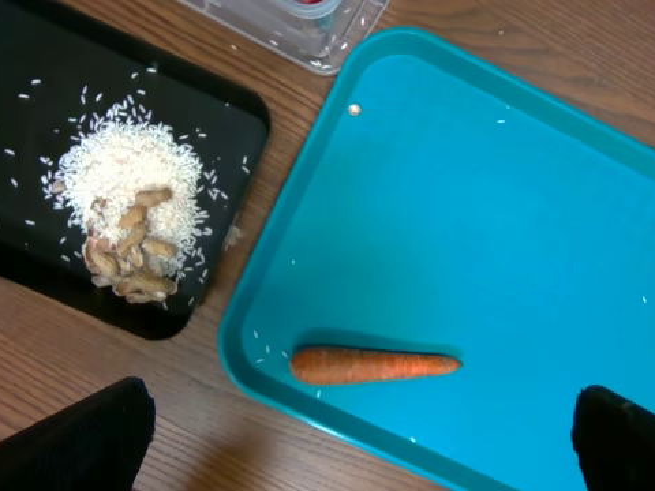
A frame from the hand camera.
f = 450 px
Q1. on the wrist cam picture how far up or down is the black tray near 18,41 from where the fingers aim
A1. That's 6.6cm up, gripper frame.

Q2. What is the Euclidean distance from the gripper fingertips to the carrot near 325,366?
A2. About 23.8cm.

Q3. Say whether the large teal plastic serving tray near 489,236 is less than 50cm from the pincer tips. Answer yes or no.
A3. Yes.

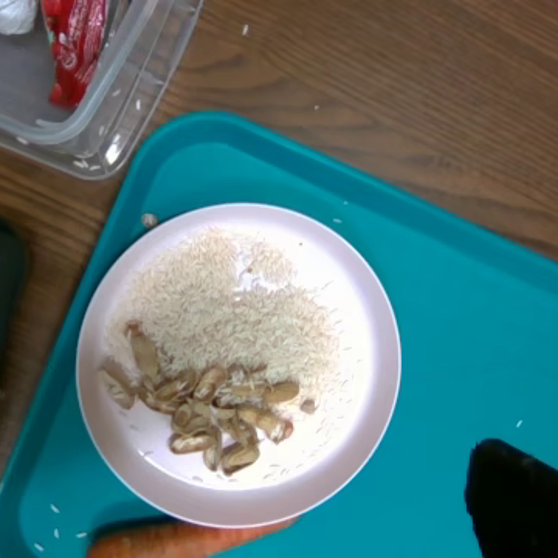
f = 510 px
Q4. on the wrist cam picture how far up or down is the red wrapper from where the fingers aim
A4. That's 6.7cm up, gripper frame.

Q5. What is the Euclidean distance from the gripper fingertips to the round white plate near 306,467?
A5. About 23.0cm.

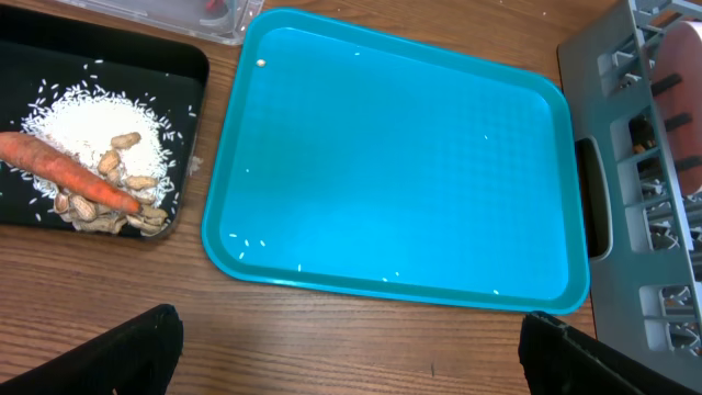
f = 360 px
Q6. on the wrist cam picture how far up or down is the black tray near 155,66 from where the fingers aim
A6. That's 3.6cm up, gripper frame.

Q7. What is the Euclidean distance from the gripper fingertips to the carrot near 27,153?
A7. About 31.6cm.

